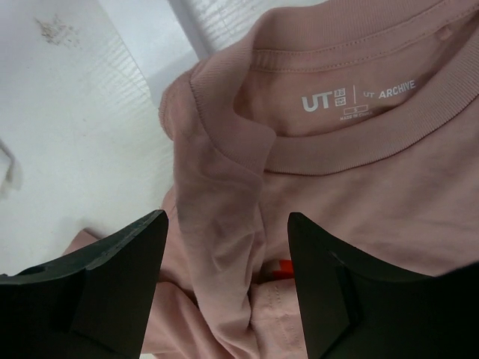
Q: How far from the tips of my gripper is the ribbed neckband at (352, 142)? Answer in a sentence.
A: Distance from the claw tips to the ribbed neckband at (352, 142) is estimated at 7.5 centimeters.
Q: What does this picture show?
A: A crumpled dusty pink T-shirt lies on a pale surface, with two black gripper fingers reaching in over it.
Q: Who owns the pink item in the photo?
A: The photo can't tell
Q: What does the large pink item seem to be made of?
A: Soft knit fabric
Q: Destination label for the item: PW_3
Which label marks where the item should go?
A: PW_3
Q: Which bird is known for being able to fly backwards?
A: The hummingbird can fly backwards.
